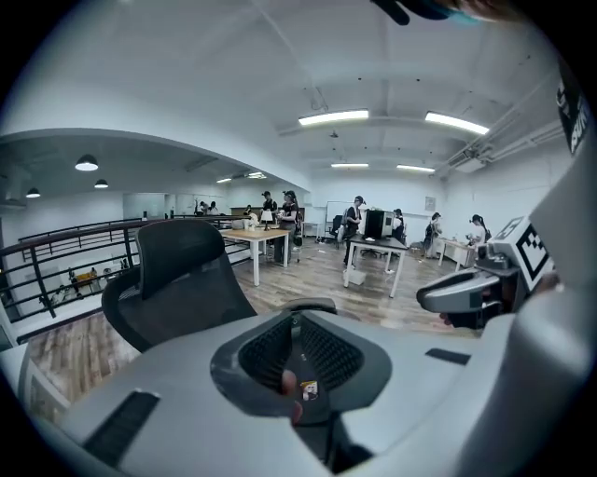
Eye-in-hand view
dist the point at (x=349, y=231) to the point at (x=372, y=203) (centimeters)? Tell me briefly. About 339 centimeters, straight-line.
Quick one: depth of the point at (x=349, y=231) (centimeters)? Tell me briefly. Around 295 centimeters.
Does the gap between the lens and the point at (x=247, y=287) exceed 94 centimeters? yes
Camera-to-point at (x=372, y=203) range (centimeters)? Tell me briefly. It's 533 centimeters away.
The point at (x=363, y=164) vs the point at (x=242, y=160), which is nearer the lens? Tell me briefly. That would be the point at (x=242, y=160).
How far is the point at (x=267, y=304) from where the picture was taken (centimeters)? Tell me briefly. Estimated at 165 centimeters.
Compute the depth of the point at (x=191, y=129) in camera coordinates. Report lengths in centimeters. Tell me briefly. Somewhere near 160 centimeters.
